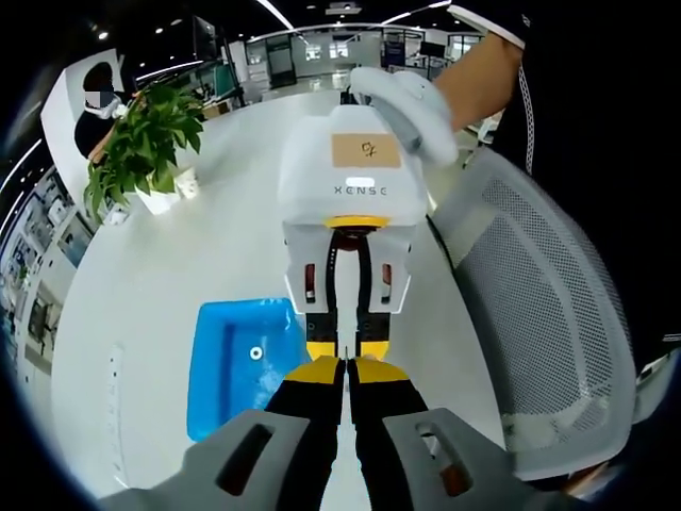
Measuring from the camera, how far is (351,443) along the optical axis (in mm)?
173

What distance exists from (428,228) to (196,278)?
398 mm

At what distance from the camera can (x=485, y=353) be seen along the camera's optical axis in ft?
0.79

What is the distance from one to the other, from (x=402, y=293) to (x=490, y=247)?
0.22 m

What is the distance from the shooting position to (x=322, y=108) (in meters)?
0.88

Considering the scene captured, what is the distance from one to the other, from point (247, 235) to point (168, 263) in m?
0.18

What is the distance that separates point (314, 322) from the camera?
149 millimetres

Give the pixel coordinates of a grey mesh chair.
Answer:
(532, 309)

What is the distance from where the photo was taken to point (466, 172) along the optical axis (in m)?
0.28

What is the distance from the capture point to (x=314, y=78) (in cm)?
399.3

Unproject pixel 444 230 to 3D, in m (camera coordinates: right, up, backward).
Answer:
(0.168, 0.044, -0.349)

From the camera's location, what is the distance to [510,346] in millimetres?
209

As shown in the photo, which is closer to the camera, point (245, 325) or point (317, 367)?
point (317, 367)

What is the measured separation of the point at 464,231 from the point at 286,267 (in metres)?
0.28

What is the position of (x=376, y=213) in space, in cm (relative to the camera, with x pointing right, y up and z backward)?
(1.2, 1.6, -8.2)

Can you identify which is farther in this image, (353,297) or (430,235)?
(430,235)

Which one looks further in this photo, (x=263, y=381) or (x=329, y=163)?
(x=263, y=381)

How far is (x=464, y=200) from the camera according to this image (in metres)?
0.31
